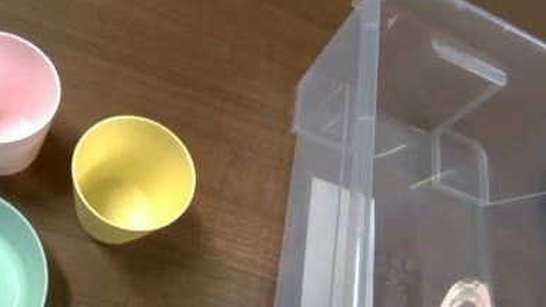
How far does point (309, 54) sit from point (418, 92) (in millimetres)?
115

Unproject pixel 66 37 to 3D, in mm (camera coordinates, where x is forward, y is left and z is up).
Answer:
(383, 177, 100)

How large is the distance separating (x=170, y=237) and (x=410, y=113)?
0.295m

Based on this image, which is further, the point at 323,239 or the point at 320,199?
the point at 320,199

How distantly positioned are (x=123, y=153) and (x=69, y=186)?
0.182 feet

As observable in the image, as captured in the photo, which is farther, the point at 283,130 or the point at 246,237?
the point at 283,130

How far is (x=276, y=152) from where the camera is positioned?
43.7 cm

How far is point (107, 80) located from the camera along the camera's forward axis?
15.17 inches

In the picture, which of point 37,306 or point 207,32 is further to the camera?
point 207,32

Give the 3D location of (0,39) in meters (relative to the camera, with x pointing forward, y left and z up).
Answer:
(0.270, 0.168, 0.072)

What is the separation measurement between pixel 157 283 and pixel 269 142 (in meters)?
0.170

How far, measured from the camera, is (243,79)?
17.89 inches

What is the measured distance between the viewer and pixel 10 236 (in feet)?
0.916

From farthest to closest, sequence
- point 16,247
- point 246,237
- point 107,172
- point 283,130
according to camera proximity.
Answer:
point 283,130 > point 246,237 > point 107,172 > point 16,247

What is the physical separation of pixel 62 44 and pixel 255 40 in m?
0.190

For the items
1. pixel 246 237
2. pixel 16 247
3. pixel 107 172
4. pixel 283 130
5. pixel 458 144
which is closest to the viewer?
pixel 16 247

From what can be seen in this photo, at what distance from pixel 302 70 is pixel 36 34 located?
0.258m

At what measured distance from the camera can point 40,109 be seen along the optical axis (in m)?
0.299

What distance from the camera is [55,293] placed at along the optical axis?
30.0cm

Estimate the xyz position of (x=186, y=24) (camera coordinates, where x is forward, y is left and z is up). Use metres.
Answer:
(0.449, 0.084, 0.124)

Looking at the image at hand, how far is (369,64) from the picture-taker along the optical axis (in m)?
0.339

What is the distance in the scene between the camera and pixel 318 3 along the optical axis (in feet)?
1.800

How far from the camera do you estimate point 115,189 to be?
0.347 m
